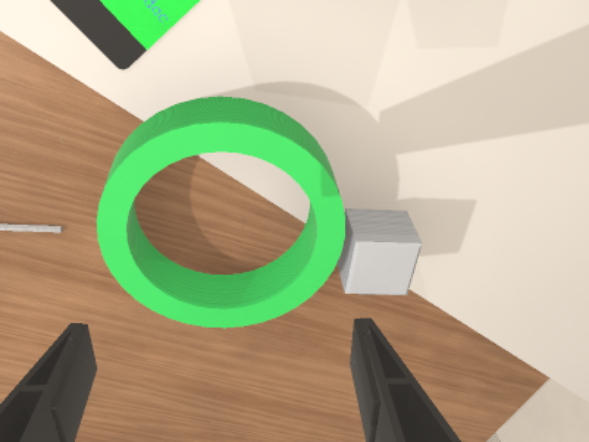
Q: Please compare pixel (331, 329) and the cube at (378, 251) and say which is nearer to the camera. Format: JSON
A: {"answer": "cube at (378, 251)"}
Q: How far into the scene is pixel (150, 376), counting from the camera? Use mm. Format: JSON
A: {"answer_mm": 307}
Q: Measure how far pixel (197, 15) and the cube at (378, 251) are from each other. Use mm. Format: JSON
A: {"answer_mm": 113}
Q: How much distance separates the camera from pixel (246, 206)? Use mm. Format: JSON
A: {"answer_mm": 254}
Q: Tell me how far it is between pixel (149, 378) and pixel (331, 329). Use mm. Format: JSON
A: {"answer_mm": 102}
Q: Pixel (322, 398) or pixel (197, 15), which one's closer? Format: JSON
A: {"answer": "pixel (197, 15)"}
